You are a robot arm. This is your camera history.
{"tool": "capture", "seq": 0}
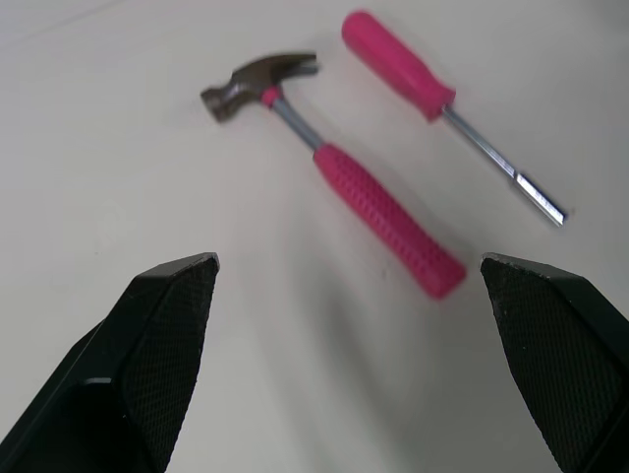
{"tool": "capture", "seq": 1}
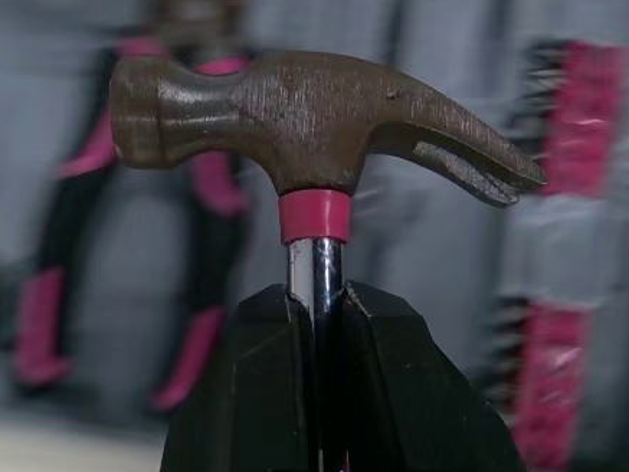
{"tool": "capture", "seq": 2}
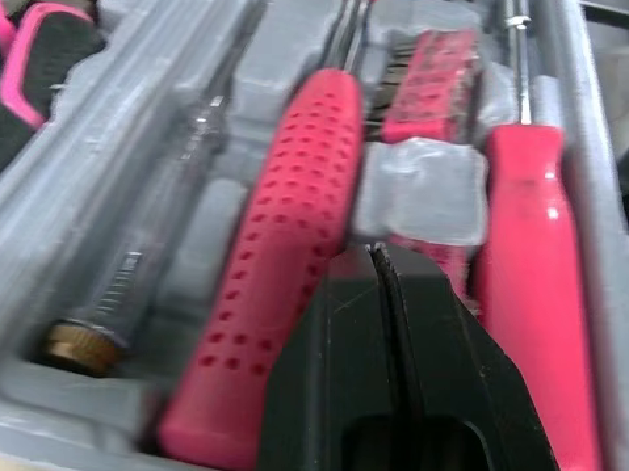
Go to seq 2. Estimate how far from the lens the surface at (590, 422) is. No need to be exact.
9 cm
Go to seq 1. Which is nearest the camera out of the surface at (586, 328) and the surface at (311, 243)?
the surface at (311, 243)
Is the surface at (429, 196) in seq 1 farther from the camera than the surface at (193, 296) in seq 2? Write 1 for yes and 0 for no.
1
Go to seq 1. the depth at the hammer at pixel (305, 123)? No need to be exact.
10 cm
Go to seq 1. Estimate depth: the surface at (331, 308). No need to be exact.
9 cm
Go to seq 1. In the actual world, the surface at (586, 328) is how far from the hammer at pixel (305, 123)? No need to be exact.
12 cm
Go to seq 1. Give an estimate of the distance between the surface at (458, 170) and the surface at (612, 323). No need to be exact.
11 cm
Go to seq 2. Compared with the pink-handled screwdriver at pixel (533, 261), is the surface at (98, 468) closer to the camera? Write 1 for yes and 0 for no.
1
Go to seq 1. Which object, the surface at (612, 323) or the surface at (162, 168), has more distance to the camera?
the surface at (612, 323)
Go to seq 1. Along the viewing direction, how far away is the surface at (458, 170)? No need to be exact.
11 cm
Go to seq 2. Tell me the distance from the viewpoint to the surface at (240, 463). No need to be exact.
8 cm
